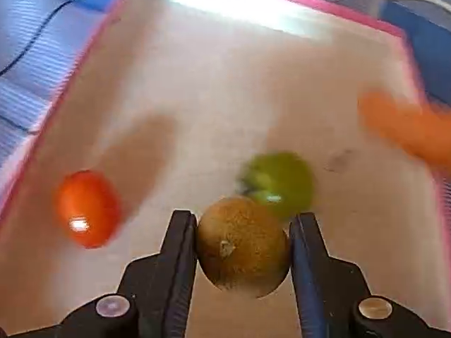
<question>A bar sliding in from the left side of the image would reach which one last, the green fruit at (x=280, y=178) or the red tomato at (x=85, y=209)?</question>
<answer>The green fruit.</answer>
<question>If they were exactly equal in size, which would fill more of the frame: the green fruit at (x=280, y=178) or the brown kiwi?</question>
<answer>The brown kiwi.</answer>
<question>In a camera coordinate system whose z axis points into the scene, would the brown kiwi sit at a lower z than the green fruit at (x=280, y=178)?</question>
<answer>Yes.</answer>
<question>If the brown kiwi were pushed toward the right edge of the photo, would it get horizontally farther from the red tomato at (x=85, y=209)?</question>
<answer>Yes.</answer>
